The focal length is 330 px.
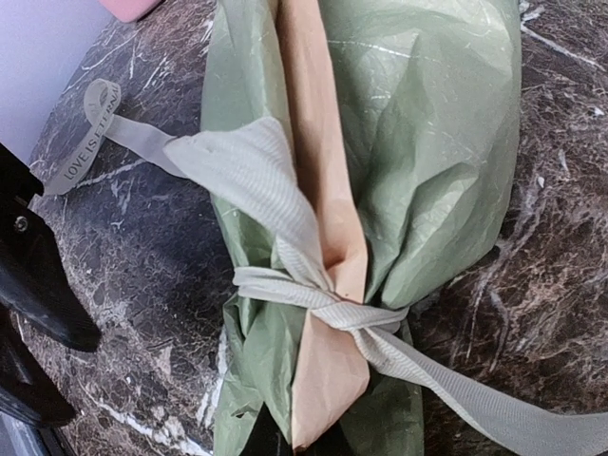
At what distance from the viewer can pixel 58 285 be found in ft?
0.275

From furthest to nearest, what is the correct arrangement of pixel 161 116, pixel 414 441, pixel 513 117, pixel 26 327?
pixel 26 327 > pixel 161 116 > pixel 414 441 > pixel 513 117

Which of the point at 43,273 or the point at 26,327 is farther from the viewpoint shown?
the point at 26,327

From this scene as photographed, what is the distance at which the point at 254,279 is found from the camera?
74mm

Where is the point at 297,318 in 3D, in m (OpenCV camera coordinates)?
(0.001, 0.019, 0.069)

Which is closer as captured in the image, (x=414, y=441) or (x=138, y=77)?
(x=414, y=441)

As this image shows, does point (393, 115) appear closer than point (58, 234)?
Yes

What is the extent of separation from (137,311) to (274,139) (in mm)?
151

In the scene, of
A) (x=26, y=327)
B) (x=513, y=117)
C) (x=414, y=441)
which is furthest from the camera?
(x=26, y=327)

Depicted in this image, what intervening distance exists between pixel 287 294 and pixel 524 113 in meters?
0.113

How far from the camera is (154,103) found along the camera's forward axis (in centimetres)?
23.6

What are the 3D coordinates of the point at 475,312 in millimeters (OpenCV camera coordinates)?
(57, 27, 91)

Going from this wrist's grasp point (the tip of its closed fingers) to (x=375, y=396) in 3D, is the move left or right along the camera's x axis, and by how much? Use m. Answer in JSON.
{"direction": "right", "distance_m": 0.023}

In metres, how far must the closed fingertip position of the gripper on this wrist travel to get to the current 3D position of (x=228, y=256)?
0.072

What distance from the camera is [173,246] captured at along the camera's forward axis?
16.7 centimetres

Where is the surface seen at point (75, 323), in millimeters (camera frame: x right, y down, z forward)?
(-55, 24, 67)

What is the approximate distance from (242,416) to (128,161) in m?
0.204

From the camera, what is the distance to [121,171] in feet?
0.740

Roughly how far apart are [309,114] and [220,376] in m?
0.114

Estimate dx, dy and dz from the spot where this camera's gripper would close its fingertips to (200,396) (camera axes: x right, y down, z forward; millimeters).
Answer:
(-43, 23, 36)

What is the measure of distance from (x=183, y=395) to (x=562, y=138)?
19.4 centimetres

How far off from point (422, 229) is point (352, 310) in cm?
2.2

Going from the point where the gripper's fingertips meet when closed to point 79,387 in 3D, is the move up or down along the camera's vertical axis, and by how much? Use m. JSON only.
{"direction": "down", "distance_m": 0.061}

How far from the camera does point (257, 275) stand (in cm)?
7.5

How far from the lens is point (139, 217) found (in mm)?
193

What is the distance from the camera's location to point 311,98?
0.199 feet

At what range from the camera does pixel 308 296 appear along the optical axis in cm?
6.6
